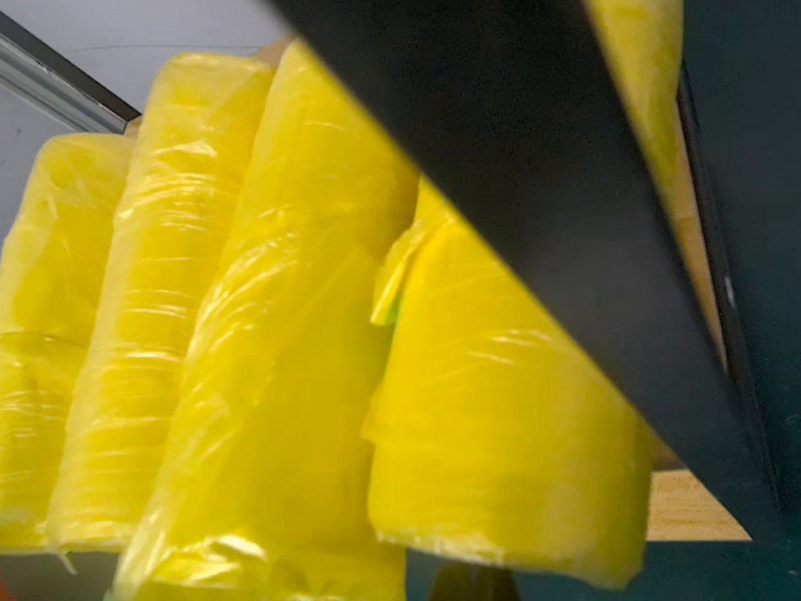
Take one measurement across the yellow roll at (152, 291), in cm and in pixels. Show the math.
Physical size ≈ 13.6 cm
Opposite edges: (81, 550), (218, 56)
Apparent size = √((218 - 81)² + (550 - 56)²) = 513 px
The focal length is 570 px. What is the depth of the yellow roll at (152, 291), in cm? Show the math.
Distance from the camera = focal length · physical size / apparent size = 570 · 13.6 / 513 = 15.1 cm
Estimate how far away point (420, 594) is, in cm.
31.3
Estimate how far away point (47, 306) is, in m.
0.180
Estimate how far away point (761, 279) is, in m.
0.295
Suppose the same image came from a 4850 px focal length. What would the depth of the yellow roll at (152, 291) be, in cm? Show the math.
Distance from the camera = focal length · physical size / apparent size = 4850 · 13.6 / 513 = 128.6 cm
